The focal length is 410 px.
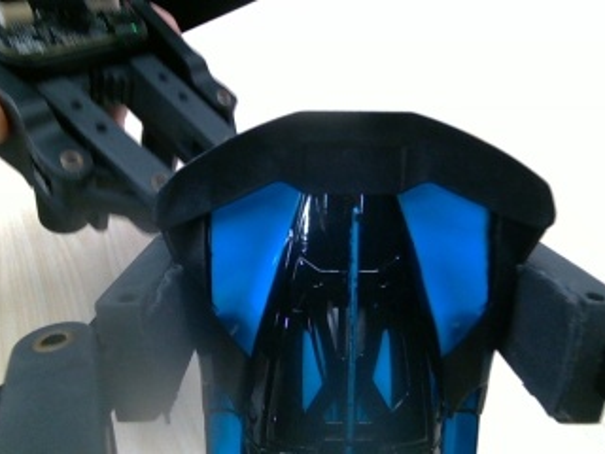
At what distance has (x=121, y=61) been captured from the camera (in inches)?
5.33

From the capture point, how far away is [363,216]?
0.07 m

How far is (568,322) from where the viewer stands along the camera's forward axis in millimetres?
64

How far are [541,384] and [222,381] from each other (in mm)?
56

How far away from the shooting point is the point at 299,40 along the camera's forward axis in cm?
39.4

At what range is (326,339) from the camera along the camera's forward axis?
0.08 m

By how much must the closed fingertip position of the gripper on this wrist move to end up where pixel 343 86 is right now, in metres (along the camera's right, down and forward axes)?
(0.024, -0.120, 0.219)

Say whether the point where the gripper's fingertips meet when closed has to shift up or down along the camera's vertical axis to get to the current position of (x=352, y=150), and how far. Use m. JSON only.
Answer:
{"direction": "up", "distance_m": 0.018}

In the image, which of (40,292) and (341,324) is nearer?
(341,324)

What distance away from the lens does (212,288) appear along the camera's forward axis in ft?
0.24

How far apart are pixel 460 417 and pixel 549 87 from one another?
0.28 metres

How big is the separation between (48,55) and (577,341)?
0.464ft

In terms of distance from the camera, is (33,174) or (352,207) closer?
(352,207)

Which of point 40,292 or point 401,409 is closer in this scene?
point 401,409

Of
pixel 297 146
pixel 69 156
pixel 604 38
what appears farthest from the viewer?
pixel 604 38

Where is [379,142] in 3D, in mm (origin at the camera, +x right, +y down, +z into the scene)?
(12, -13, 64)

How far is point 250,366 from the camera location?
74mm

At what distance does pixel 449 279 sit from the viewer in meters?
0.07

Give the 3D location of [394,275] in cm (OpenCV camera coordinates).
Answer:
(1.7, 0.9, 7.5)

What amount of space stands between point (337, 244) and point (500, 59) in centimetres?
30.8

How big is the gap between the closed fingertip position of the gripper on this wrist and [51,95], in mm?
90

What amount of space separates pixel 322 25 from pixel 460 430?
0.41m

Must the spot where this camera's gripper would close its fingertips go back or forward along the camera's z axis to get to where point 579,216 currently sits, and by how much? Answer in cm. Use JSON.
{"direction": "forward", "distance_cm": 10.2}

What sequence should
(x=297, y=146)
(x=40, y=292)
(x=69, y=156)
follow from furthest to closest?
(x=40, y=292), (x=69, y=156), (x=297, y=146)

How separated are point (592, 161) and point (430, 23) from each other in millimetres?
203

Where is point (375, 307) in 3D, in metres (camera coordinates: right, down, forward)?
(0.013, 0.015, 0.076)

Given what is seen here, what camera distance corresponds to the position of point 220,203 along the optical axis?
6.9cm
